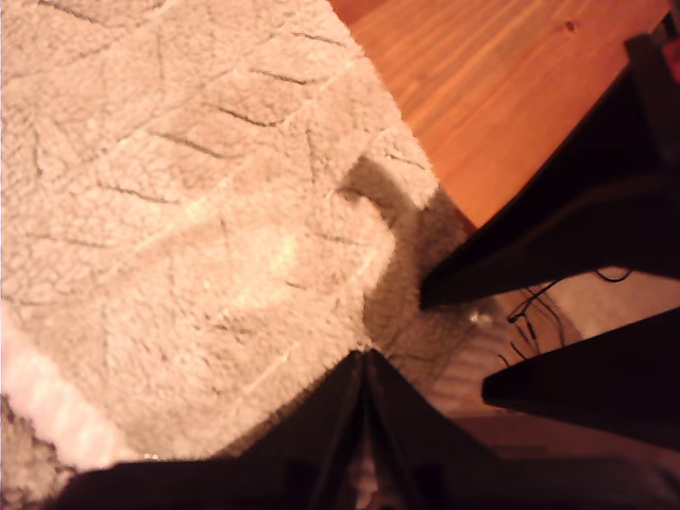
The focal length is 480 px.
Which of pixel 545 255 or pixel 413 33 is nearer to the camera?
pixel 545 255

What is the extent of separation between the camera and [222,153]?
0.126m

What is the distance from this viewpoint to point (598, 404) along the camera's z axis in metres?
0.139

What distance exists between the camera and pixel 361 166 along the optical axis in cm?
14.2

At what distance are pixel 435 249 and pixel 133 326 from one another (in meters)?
0.087

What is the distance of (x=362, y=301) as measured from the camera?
13.5cm

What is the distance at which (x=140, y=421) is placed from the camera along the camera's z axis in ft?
0.353

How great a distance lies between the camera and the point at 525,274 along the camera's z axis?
0.119m

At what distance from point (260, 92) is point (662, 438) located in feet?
0.474

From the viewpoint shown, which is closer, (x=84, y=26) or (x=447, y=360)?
(x=84, y=26)

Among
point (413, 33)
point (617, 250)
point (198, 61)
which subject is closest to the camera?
point (617, 250)

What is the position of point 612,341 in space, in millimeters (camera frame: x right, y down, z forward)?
(83, 25, 155)

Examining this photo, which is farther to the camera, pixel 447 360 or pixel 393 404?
pixel 447 360

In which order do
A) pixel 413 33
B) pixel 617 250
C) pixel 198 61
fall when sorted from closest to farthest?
pixel 617 250 < pixel 198 61 < pixel 413 33

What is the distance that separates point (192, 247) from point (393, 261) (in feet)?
0.186

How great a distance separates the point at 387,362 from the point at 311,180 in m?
0.055

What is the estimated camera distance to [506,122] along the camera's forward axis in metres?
0.191

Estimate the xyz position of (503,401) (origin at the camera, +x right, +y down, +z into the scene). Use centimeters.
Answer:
(4.8, 4.4, 15.4)

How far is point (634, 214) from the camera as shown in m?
0.089

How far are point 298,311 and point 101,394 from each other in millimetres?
49

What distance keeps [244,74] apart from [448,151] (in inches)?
3.01

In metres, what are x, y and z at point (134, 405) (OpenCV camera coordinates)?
(-0.048, 0.032, 0.108)

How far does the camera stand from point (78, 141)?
0.111 metres
